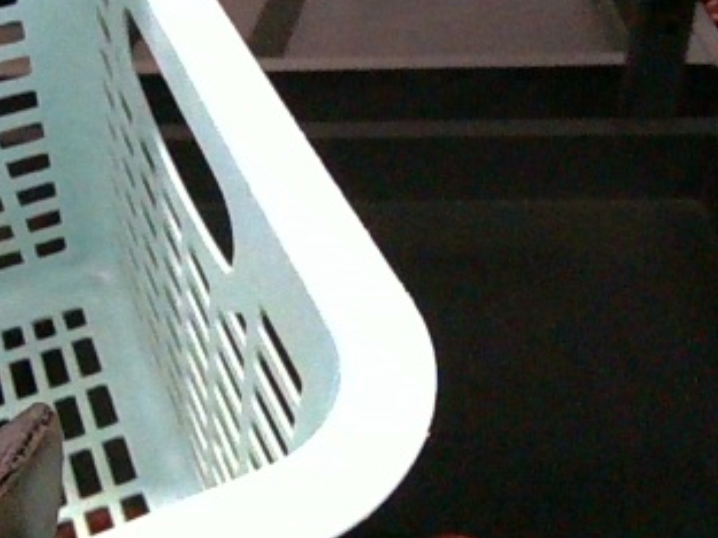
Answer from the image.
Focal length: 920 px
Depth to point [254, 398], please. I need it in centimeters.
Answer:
Estimated at 26.1 centimeters.
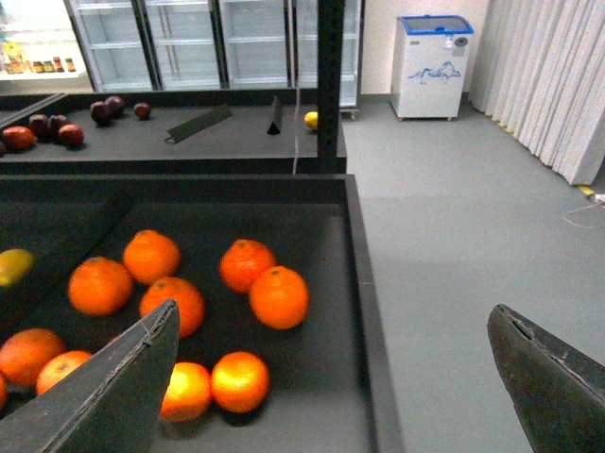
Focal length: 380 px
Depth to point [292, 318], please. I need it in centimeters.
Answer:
Estimated at 57.5 centimeters.
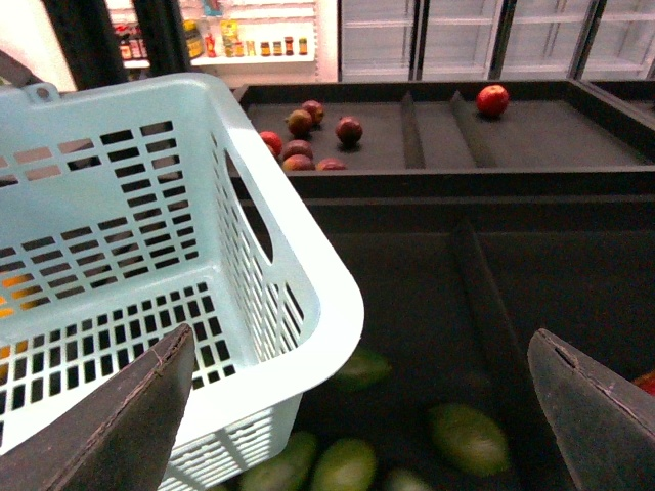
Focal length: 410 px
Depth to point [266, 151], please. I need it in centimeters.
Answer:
Estimated at 25.5 centimeters.
